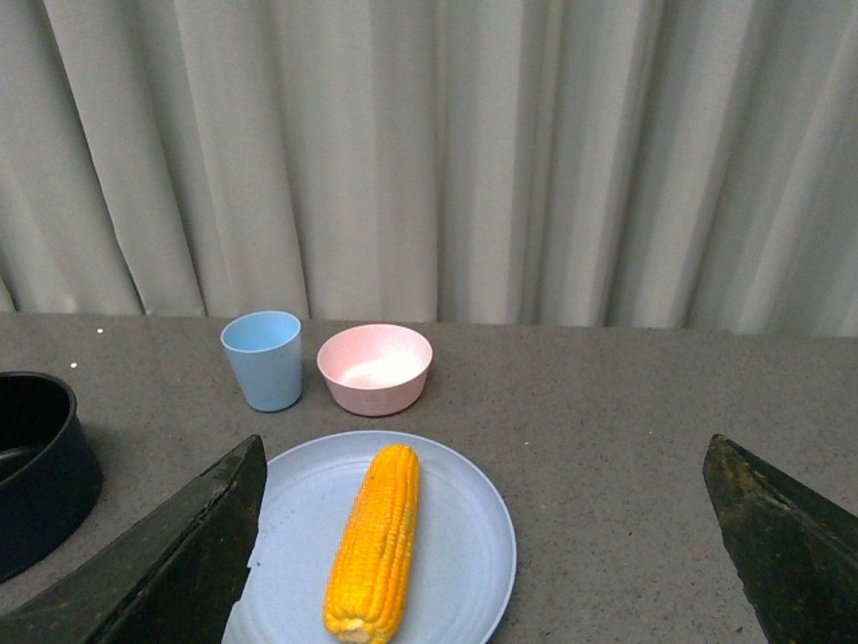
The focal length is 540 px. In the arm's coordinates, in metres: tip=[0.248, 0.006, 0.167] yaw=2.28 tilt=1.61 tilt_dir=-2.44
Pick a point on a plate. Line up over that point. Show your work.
Plate: at (463, 564)
Spot straight below the gripper: below the picture
Gap right in the picture ≈ 0.009 m
Gap up in the picture ≈ 0.182 m
Picture right, in the arm's axes = (cos(yaw), sin(yaw)) = (cos(2.28), sin(2.28)) = (-0.651, 0.759)
Picture up, in the arm's axes = (-sin(yaw), cos(yaw)) = (-0.759, -0.651)
Move = gap right × picture right + gap up × picture up = 0.009 × (-0.651, 0.759) + 0.182 × (-0.759, -0.651) = (-0.144, -0.112) m
New position = tip + move = (0.248, 0.006) + (-0.144, -0.112) = (0.104, -0.106) m
Distance to move = √((-0.144)² + (-0.112)²) = 0.182 m
Lined up to begin with (within 0.02 m)? 0.182 ≥ 0.02, so no
